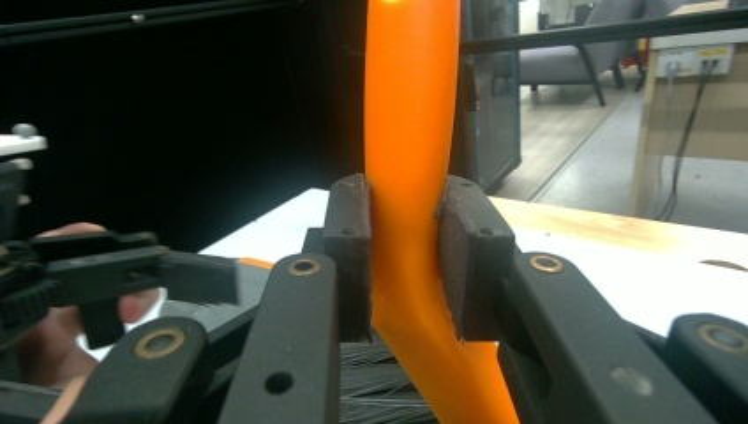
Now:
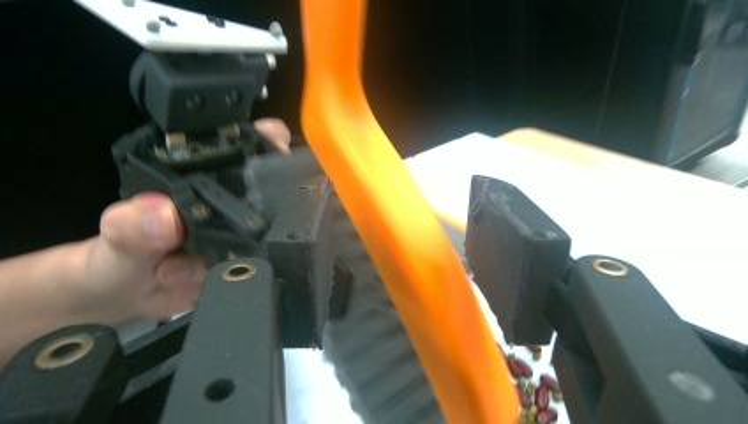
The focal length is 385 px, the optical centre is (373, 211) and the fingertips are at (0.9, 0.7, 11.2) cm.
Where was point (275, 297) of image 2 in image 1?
[19, 363]
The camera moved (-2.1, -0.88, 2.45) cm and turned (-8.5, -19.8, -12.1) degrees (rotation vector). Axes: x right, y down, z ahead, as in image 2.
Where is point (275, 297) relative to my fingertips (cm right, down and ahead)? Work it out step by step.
Same point in image 1: (19, 363)
Lens distortion: small
Corrected for the turn = (19, 363) rotated by (8.5, 19.8, 12.1) degrees = (205, 230)
Parallax in x = 205 − 275 = -70 px
Pixels from centre = 205 − 373 = -168 px
Depth = (focal length × move right − pixels from centre × move ahead) / parallax = (385 × (-2.1) − (-168) × 2.45) / (-70) = (-808.5 − (-411.6)) / (-70) = -396.9 / (-70) = 5.7 cm
Right of the camera = (x − centre x) × depth / focal length = (275 − 373) × 5.7 / 385 = -1.5 cm
Down from the camera = (y − centre y) × depth / focal length = (297 − 211) × 5.7 / 385 = 1.3 cm
Offset = (right, down, depth) − fingertips = (-1.5, 1.3, 5.7) − (0.9, 0.7, 11.2) = (-2.4, 0.6, -5.5) cm
Between the fingers? no
